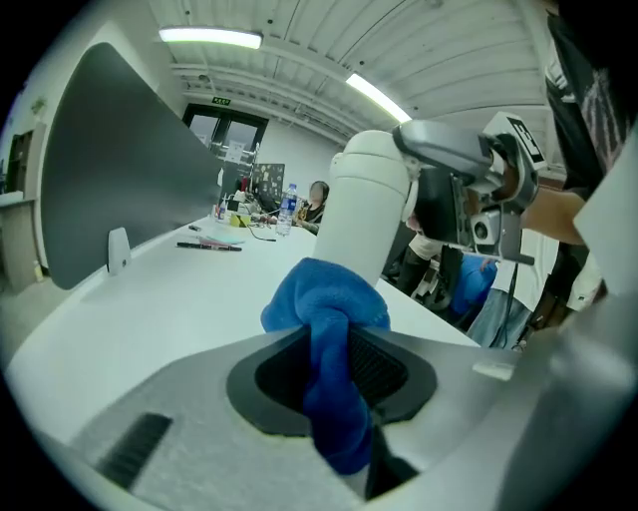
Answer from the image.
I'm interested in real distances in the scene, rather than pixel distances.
As the crow flies, the spot at (189, 255) to the spot at (301, 135) is 381.2 centimetres.
As the crow flies, the spot at (195, 186) to the spot at (269, 165) is 76.2 centimetres.
As the crow flies, the spot at (365, 115) to the spot at (262, 239) is 307.7 centimetres.
Comparing the spot at (262, 239) and the spot at (269, 165), the smaller distance from the camera belongs to the spot at (262, 239).
The spot at (365, 115) has a depth from the camera of 211.6 centimetres.
Of the spot at (301, 135) and the spot at (189, 255), the one in front from the camera's view is the spot at (189, 255).
